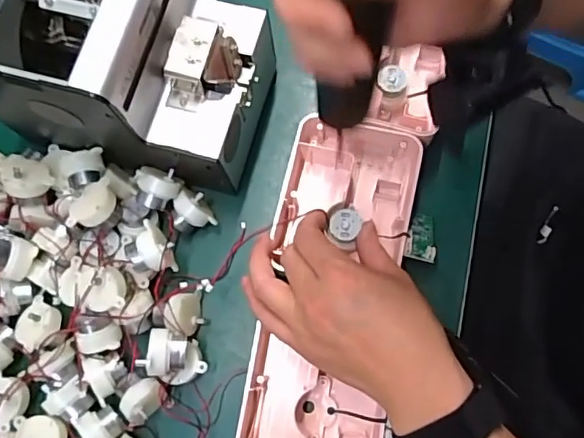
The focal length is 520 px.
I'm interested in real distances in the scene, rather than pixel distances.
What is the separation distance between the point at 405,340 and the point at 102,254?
0.776ft

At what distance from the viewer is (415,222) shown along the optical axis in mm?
411

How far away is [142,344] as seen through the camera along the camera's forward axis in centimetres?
41.3

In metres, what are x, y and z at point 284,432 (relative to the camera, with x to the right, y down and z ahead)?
(-0.005, 0.159, 0.387)

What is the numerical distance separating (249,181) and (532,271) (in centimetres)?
30.8

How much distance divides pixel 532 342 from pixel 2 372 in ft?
1.524

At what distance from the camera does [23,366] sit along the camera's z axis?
0.408m

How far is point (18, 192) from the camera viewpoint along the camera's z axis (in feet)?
1.319

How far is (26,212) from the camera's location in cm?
41.7

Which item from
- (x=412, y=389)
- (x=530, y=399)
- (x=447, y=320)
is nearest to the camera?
(x=412, y=389)

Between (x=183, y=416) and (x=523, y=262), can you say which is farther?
(x=523, y=262)

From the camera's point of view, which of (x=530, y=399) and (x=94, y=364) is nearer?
(x=94, y=364)

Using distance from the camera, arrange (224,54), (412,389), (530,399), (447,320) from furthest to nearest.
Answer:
(530,399) → (447,320) → (224,54) → (412,389)

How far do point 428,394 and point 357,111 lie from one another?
6.84 inches

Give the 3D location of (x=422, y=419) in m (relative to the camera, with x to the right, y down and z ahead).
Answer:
(0.078, 0.119, 0.304)

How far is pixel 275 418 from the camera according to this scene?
0.390m

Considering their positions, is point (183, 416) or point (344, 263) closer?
point (344, 263)

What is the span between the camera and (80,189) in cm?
40.1

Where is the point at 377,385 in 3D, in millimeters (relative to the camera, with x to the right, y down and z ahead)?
(54, 104, 322)

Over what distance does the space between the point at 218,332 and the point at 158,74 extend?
20.1cm

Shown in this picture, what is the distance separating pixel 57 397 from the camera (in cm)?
38.1

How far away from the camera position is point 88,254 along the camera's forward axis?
1.341 feet

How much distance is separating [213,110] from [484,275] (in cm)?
33.2
